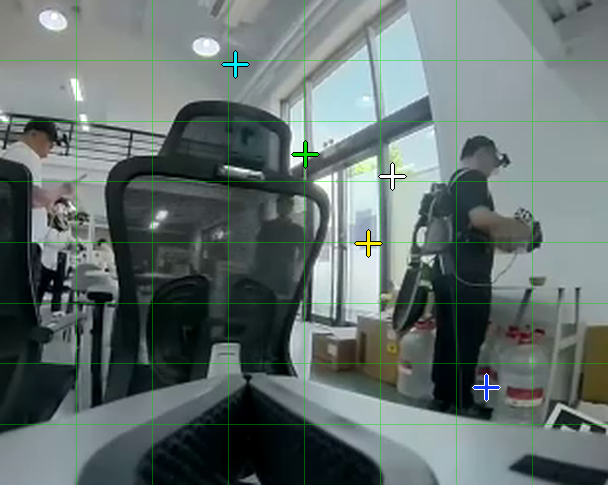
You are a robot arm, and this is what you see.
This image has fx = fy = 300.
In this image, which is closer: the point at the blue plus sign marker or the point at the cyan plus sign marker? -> point at the blue plus sign marker
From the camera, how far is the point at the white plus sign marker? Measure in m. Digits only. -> 3.68
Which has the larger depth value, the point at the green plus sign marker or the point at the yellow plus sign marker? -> point at the green plus sign marker
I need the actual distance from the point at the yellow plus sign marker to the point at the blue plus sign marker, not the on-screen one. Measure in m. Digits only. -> 2.53
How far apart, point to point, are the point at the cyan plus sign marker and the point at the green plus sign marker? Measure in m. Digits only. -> 2.52
